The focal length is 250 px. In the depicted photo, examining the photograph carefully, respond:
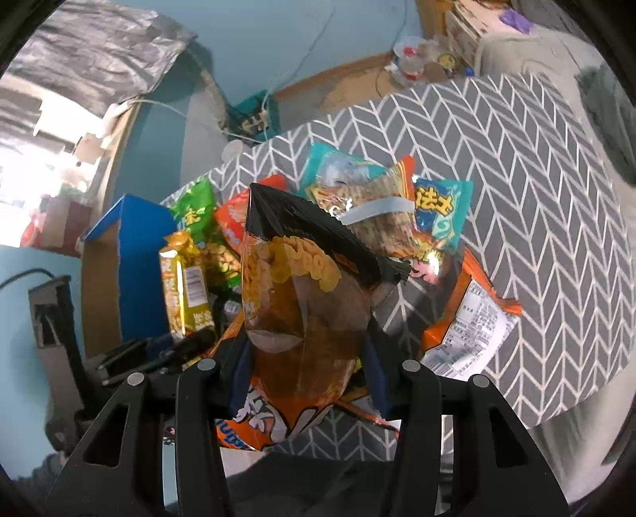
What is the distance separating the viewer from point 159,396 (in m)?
0.06

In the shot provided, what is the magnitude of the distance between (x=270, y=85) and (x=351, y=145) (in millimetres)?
1203

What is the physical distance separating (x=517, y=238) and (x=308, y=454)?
0.30 m

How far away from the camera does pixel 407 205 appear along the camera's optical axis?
0.503 ft

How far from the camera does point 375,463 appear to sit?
0.17 meters

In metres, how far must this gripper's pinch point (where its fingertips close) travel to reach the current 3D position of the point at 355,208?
0.08

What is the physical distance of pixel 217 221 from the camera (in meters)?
0.26

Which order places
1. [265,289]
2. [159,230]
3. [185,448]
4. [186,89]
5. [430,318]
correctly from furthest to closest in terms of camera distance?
1. [186,89]
2. [159,230]
3. [430,318]
4. [265,289]
5. [185,448]

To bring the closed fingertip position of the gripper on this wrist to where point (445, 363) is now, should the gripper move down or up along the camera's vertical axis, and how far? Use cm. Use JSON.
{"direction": "down", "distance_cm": 3.0}

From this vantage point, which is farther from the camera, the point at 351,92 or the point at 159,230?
the point at 351,92

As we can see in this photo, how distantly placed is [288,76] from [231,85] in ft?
1.01

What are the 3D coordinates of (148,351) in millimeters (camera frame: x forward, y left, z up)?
(177, 143, -85)

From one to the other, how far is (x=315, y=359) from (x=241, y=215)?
190 mm

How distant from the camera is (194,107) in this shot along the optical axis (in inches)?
36.43

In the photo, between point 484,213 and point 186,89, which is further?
point 186,89

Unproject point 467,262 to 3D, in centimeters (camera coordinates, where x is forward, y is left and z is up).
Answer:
(13.8, -10.6, -0.3)

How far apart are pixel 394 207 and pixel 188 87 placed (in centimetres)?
126.6

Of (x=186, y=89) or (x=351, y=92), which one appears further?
(x=351, y=92)

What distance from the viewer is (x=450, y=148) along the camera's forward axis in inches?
7.64

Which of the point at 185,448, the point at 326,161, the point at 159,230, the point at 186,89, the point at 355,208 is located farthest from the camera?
the point at 186,89

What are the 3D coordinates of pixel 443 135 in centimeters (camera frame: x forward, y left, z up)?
(19.8, -13.8, 12.4)

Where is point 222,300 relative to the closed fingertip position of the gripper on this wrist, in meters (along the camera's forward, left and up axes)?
(0.121, 0.092, -0.009)

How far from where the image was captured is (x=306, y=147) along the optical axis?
0.861 ft

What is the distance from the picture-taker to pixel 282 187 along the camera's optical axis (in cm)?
23.4

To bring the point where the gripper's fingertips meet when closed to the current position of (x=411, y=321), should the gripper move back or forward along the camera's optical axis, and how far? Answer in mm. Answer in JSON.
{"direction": "forward", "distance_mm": 63}

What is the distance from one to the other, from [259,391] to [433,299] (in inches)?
6.26

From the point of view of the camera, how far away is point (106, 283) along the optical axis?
35.6 cm
